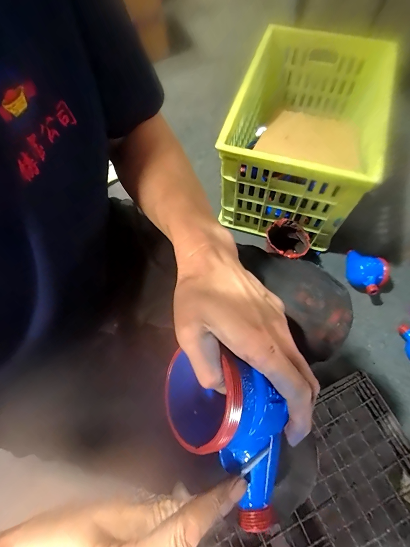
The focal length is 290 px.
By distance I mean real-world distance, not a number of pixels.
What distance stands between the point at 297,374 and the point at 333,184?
21.85 inches

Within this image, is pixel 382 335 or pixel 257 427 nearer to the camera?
pixel 257 427

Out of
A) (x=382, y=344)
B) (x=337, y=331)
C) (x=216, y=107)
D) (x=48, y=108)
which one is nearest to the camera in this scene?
(x=48, y=108)

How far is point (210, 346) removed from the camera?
7.64 inches

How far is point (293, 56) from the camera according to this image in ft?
2.856

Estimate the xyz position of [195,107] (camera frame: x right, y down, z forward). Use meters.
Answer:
(-0.039, -0.693, 1.189)

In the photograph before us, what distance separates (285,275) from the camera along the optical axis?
31.0 centimetres

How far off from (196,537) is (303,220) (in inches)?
29.39

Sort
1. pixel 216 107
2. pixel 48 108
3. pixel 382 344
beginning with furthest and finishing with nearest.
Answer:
pixel 216 107 > pixel 382 344 > pixel 48 108

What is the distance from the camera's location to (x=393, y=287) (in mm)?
791

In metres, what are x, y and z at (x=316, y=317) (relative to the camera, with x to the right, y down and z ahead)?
(0.113, 0.044, 0.289)

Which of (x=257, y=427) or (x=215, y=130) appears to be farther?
(x=215, y=130)

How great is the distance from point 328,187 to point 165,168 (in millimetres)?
497

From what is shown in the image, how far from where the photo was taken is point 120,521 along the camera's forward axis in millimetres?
181

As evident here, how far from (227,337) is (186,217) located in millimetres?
109

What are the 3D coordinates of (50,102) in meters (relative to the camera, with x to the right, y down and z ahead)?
(-0.104, -0.115, 0.193)

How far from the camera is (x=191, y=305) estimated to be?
0.689 ft

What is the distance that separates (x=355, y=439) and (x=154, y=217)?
0.558 metres

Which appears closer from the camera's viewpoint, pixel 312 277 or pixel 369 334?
pixel 312 277

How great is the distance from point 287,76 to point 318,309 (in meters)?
0.905

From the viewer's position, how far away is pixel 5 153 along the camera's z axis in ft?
0.538

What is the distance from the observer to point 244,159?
0.629 metres

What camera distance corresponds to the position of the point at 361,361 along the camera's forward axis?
0.712m
